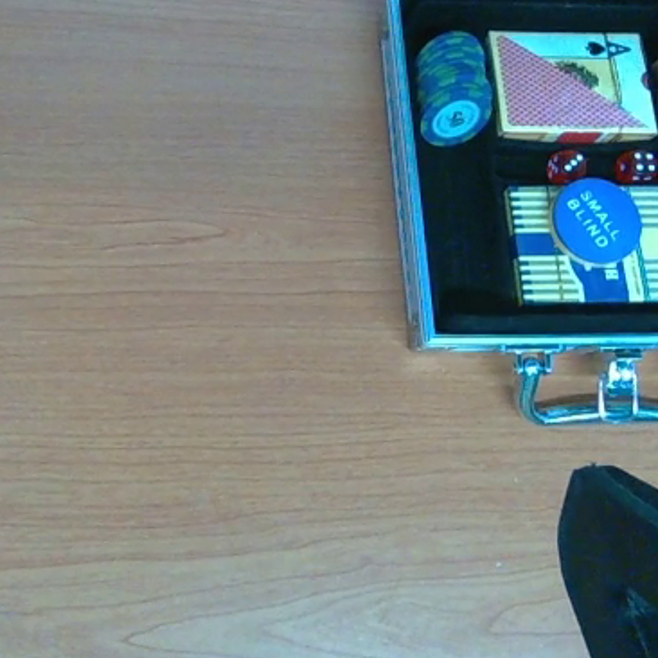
[request] Trimming the image from the bottom edge upward, which of the blue disc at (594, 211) or the handle stays visible longer?
[A] the blue disc
[B] the handle
[reply] [A]
[request] If this photo were rotated 180 degrees, would the blue disc end up right of centre?
[A] yes
[B] no
[reply] [B]
[request] In an upside-down mirrored copy of this picture, flipped only top to bottom, which half holds the handle: left or right?
[A] right
[B] left
[reply] [A]
[request] In a list sorted by increasing x-coordinate, would an object exactly at the image centre come after or before the blue disc?
[A] after
[B] before
[reply] [B]
